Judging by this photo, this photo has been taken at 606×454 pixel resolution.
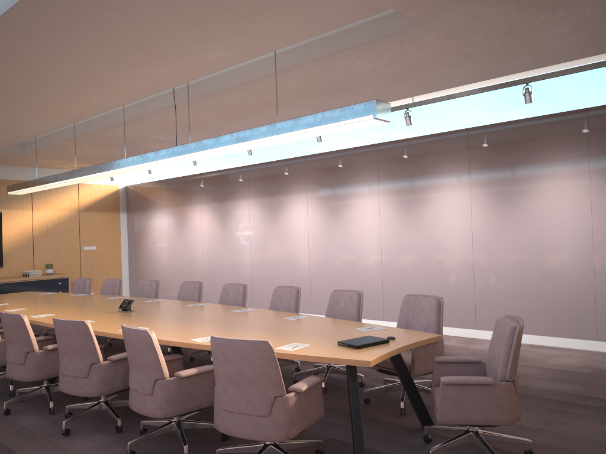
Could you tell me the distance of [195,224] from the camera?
1182cm

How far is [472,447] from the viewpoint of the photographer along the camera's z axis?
377cm

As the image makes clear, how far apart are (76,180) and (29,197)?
19.7 ft

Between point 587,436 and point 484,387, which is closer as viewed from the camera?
point 484,387

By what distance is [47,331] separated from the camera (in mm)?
9459

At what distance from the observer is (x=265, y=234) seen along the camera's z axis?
34.0ft

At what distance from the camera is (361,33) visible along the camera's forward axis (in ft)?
13.9

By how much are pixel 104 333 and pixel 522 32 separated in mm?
4387

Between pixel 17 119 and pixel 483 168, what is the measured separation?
613 centimetres

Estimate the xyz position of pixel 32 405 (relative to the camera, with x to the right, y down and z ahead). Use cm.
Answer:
(-264, 175, 514)

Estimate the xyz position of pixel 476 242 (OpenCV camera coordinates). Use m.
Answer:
(2.48, 0.23, 7.53)

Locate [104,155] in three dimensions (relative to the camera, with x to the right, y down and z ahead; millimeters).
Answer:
(-3455, -1251, 9132)

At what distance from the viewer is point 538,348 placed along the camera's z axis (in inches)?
267

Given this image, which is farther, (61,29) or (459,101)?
(459,101)

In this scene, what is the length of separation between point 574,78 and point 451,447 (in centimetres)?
552

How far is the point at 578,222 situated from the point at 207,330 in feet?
16.0

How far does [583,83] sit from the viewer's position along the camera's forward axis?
22.6ft

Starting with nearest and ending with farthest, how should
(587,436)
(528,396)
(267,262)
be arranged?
(587,436) < (528,396) < (267,262)

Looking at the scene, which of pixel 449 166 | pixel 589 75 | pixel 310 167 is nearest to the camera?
pixel 589 75

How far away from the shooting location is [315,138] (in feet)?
32.5

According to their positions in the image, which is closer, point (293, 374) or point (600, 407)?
point (600, 407)

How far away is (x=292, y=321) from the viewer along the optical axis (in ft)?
16.6

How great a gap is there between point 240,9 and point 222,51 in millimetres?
811
